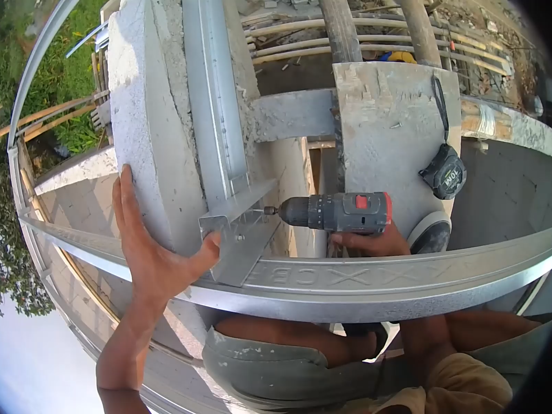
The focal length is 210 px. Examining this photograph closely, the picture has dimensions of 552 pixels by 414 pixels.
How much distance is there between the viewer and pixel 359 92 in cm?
27.6

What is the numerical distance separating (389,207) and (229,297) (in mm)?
213

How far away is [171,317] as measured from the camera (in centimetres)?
26.2

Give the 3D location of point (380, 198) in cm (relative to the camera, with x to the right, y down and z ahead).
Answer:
(13.3, -1.0, 24.4)

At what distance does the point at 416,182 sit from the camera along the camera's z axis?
12.82 inches

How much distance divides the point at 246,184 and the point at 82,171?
870mm

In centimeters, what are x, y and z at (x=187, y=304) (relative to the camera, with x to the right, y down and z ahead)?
(-11.2, 12.9, 23.9)

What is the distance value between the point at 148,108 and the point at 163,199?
100mm

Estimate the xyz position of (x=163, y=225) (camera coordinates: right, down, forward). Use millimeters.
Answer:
(-122, 21, 207)

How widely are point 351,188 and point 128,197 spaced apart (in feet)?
1.10

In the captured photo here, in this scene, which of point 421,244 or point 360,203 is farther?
point 421,244

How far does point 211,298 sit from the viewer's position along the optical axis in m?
0.21

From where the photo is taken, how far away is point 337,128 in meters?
0.34

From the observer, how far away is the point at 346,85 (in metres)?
0.27

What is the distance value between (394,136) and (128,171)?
387 mm

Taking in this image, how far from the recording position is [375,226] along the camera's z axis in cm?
24.7

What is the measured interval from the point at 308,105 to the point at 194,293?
37.1 centimetres

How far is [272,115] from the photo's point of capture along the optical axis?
0.40 metres

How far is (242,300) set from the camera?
0.20 meters
